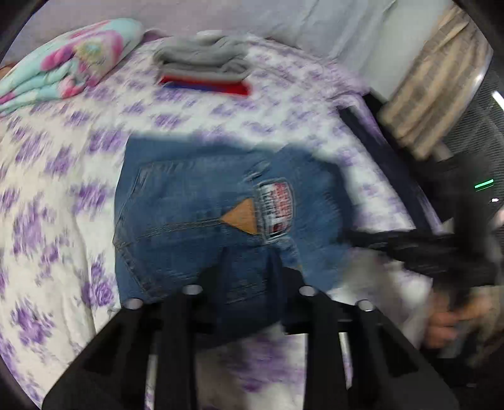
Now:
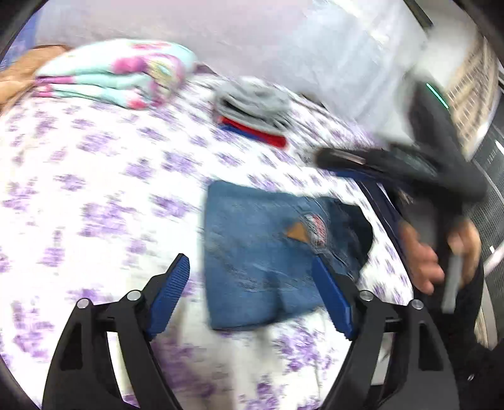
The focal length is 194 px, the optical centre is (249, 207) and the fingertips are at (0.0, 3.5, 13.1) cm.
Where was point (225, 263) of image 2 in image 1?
[130, 268]
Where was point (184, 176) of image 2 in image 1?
[107, 153]
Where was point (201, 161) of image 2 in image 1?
[131, 129]
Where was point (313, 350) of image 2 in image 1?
[280, 364]
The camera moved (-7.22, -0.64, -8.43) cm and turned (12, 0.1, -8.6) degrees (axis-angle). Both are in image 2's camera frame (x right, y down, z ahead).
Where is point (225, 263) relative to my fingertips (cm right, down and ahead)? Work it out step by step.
Same point in image 1: (130, 268)
Lens distortion: too large to triangulate
Depth ≈ 19.4 cm
Right of the camera ≈ -2.5 cm
Down from the camera ≈ 5.8 cm
From the fingertips = (right, down, depth) − fingertips = (-2.5, 5.8, 19.4) − (0.0, 3.5, 13.1) = (-2.5, 2.3, 6.3) cm
Between the fingers? no
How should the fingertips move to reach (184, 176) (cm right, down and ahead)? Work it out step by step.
Same point in image 1: (107, 153)
Lens distortion: too large to triangulate
Depth ≈ 28.9 cm
Right of the camera ≈ -10.3 cm
Down from the camera ≈ -4.9 cm
From the fingertips = (right, down, depth) − fingertips = (-10.3, -4.9, 28.9) − (0.0, 3.5, 13.1) = (-10.3, -8.4, 15.8) cm
Between the fingers? no
